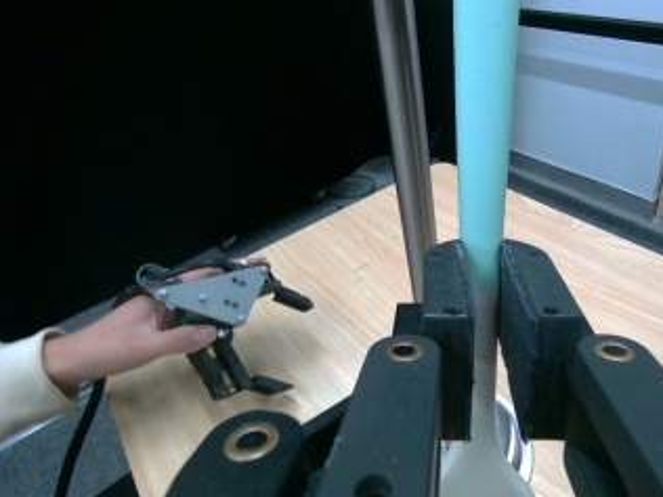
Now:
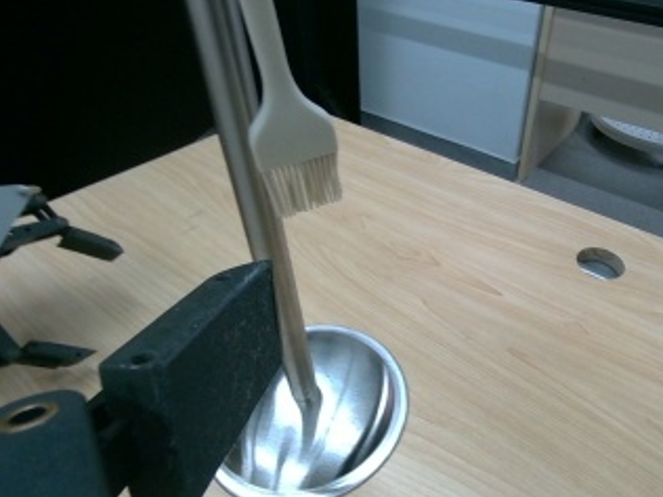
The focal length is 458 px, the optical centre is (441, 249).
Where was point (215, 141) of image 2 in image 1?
[378, 197]
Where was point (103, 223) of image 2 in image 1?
[296, 271]
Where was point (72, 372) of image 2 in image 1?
[278, 397]
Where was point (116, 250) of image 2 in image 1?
[309, 305]
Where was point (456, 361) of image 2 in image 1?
hidden
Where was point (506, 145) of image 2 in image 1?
[644, 183]
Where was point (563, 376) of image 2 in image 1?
out of view
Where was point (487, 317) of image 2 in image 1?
hidden
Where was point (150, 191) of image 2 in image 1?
[327, 244]
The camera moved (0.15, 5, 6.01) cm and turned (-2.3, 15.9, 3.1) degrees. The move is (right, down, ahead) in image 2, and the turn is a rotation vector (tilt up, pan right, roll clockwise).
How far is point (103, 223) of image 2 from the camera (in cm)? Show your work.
Same point in image 1: (296, 271)
Lens distortion: small
Without the rotation = (296, 271) rotated by (2.3, -15.9, -3.1) degrees = (140, 267)
Shift in y = 267 - 223 = 44 px
Pixels from centre = 267 - 249 = 18 px
Depth = (focal length * move down - pixels from centre * move ahead) / shift = (458 * 5 - 18 * 6.01) / 44 = (2290 - 108.18) / 44 = 2181.82 / 44 = 49.6 cm
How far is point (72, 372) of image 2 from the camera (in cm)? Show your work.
Same point in image 1: (278, 397)
Lens distortion: small
Without the rotation = (278, 397) rotated by (2.3, -15.9, -3.1) degrees = (128, 411)
Shift in x = 128 - 72 = 56 px
Pixels from centre = 128 - 441 = -313 px
Depth = (focal length * move right - pixels from centre * move ahead) / shift = (458 * 0.15 - (-313) * 6.01) / 56 = (68.7 - (-1881.13)) / 56 = 1949.83 / 56 = 34.8 cm
